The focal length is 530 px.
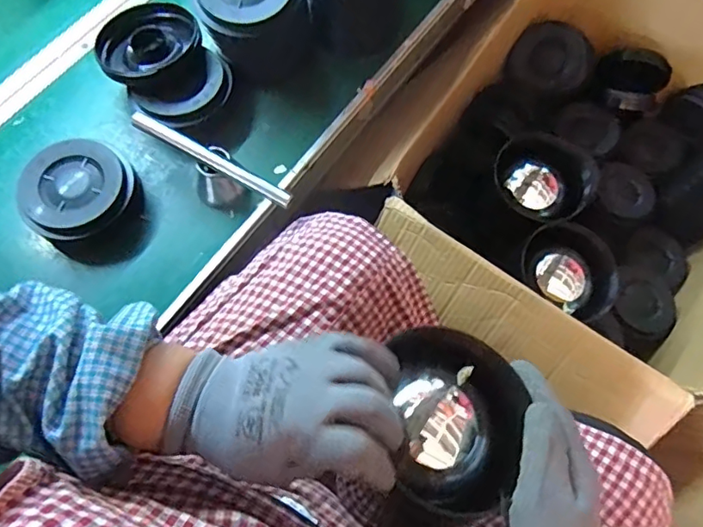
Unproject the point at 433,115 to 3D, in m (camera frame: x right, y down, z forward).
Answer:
(0.112, -0.202, 0.720)

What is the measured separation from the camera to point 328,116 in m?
0.67

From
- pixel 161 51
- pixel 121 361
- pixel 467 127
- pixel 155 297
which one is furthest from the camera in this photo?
pixel 467 127

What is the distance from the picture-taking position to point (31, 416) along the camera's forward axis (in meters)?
0.30

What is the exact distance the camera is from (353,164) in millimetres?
849

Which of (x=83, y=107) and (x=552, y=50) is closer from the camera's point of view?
(x=83, y=107)

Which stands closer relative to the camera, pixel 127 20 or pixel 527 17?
pixel 127 20

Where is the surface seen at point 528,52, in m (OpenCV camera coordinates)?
(0.311, -0.370, 0.921)

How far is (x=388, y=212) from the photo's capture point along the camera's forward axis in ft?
2.22

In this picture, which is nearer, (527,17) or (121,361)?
(121,361)

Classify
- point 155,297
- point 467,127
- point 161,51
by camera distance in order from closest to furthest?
point 155,297 < point 161,51 < point 467,127

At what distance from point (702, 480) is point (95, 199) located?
77.0 centimetres

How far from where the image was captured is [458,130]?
86.5cm

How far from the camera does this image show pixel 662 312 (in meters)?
0.85

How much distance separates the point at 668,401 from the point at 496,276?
0.23 m

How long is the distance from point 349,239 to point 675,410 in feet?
1.35

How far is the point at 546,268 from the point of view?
0.71m

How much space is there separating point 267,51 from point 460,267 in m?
0.36

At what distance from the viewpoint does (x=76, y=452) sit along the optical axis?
0.28 m

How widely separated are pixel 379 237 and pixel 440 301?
0.570 ft

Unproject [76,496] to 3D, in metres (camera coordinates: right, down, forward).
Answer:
(-0.140, 0.118, 0.272)

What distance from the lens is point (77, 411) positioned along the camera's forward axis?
0.950 feet

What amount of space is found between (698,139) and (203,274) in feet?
2.96
